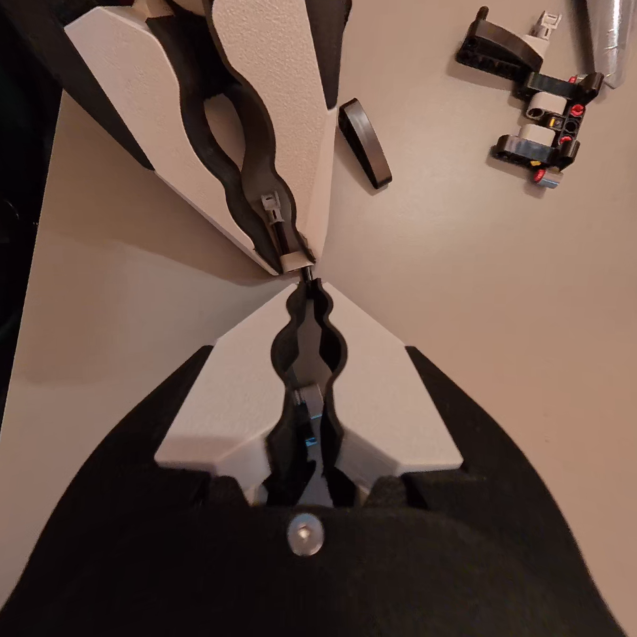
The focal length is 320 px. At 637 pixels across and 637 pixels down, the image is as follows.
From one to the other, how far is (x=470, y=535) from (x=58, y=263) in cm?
19.4

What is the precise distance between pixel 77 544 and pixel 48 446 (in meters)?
0.139

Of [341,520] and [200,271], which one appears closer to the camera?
[341,520]

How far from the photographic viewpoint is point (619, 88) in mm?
160

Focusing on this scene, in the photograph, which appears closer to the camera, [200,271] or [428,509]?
[428,509]

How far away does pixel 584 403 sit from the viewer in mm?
157

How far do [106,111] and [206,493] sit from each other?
0.116 m

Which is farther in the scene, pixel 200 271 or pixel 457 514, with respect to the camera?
pixel 200 271

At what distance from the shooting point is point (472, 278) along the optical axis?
0.516 ft

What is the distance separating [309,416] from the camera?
15.2 centimetres

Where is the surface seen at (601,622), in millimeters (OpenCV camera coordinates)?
(39, 42, 46)

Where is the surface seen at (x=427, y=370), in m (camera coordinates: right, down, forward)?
(0.029, 0.014, 0.087)

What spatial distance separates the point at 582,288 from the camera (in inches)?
6.21

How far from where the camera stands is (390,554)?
48 millimetres

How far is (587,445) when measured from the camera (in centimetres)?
15.6

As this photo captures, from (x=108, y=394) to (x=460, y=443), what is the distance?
0.158 metres

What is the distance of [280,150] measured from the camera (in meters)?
0.106

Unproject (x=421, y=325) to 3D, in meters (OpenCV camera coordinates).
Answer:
(0.050, 0.003, 0.157)

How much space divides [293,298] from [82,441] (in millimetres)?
130

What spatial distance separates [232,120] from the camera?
0.513ft

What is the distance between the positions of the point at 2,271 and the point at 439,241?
22.9cm
